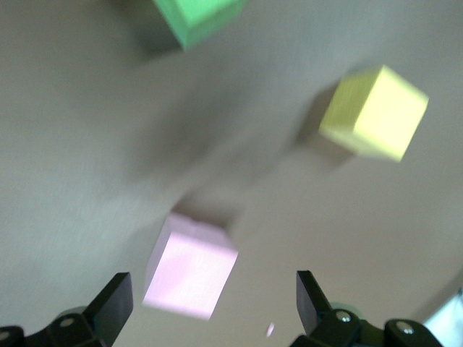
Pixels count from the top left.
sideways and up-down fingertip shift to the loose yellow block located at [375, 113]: 140 mm to the right and 104 mm up.
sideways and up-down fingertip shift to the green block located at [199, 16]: 13 mm to the left and 167 mm up.
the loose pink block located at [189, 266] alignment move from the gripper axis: 24 mm to the left and 22 mm down.
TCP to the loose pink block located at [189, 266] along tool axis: 61 mm.
